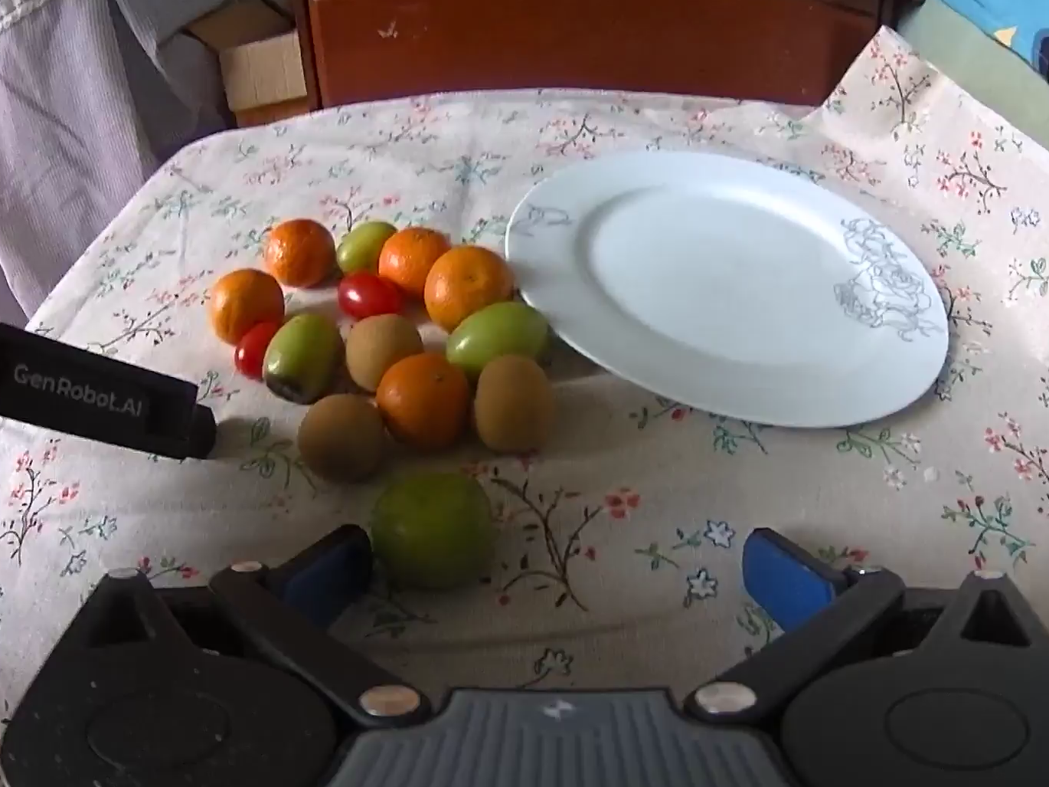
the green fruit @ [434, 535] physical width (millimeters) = 31
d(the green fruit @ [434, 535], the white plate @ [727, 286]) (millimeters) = 166
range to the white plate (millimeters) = 234
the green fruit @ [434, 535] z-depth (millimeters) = 132
